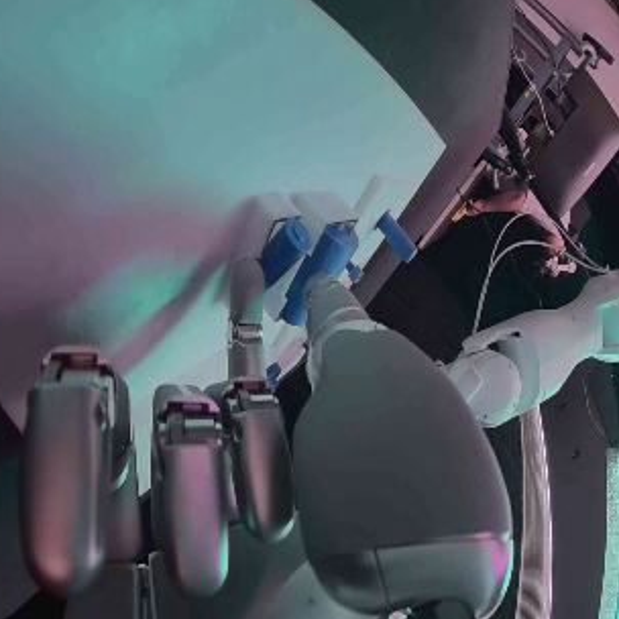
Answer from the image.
Depth-wise, which is further back, point (263,141) or the task board near (115,137)?
point (263,141)
point (267,151) or point (463,84) nearer to camera
point (267,151)
Depth reading at point (389,127), in m?
0.155
